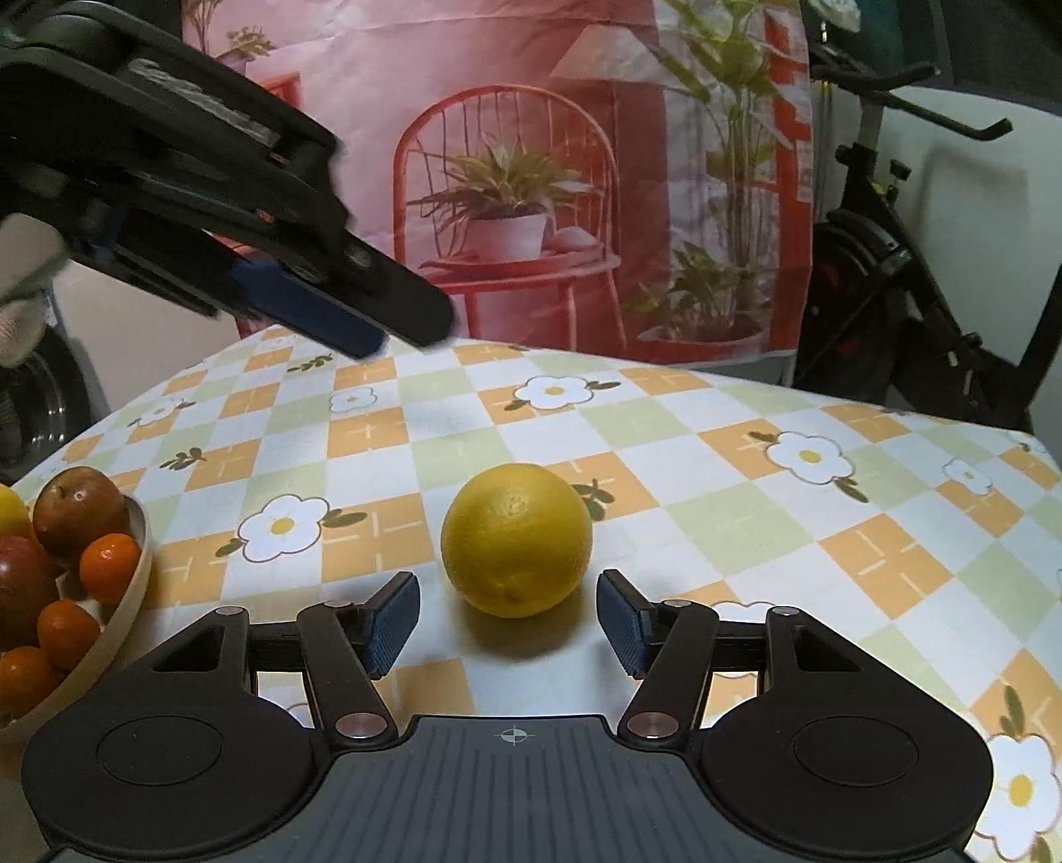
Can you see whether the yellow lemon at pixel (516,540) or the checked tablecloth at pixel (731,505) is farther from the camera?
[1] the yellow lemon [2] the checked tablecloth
[2]
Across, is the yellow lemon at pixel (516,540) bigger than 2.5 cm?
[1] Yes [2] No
[1]
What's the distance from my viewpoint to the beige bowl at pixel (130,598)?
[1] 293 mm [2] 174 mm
[2]
